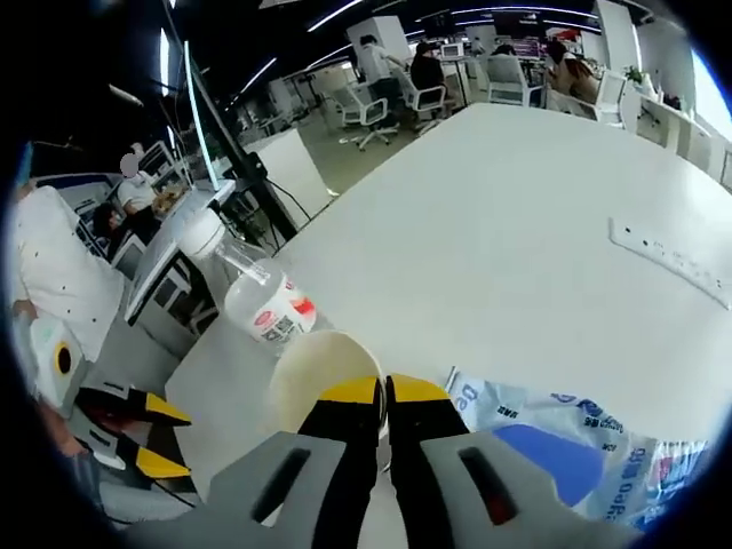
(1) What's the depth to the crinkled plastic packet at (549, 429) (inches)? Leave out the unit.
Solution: 4.3
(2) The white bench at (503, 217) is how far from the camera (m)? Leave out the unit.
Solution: 0.272
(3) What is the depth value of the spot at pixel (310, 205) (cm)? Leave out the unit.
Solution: 181.5
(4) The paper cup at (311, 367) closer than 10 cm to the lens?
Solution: nope
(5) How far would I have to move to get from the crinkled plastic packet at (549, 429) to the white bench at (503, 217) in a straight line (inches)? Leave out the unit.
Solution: 9.6
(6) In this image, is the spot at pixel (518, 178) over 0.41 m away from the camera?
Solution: nope
